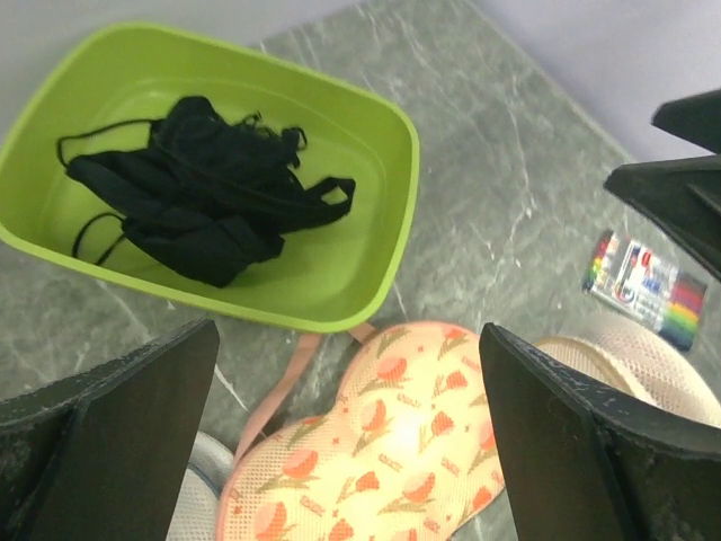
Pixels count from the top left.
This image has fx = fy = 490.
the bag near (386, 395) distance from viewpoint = 42.4 centimetres
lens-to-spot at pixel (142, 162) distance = 48.5 centimetres
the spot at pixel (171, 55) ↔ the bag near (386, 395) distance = 42.2 centimetres
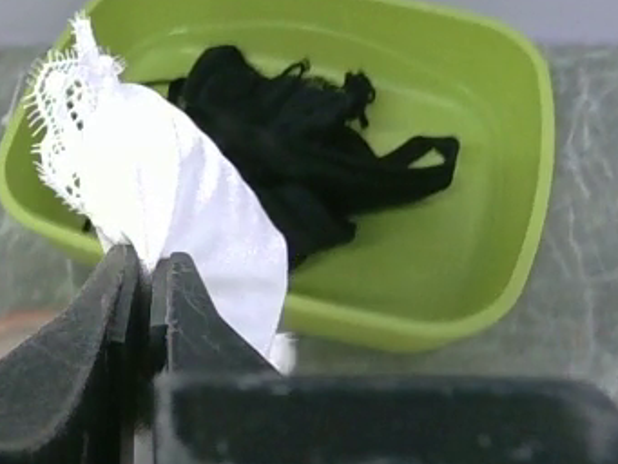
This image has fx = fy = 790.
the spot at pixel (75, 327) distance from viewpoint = 10.0 centimetres
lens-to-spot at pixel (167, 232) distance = 15.0 centimetres
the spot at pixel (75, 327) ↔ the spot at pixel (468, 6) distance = 63.8 centimetres
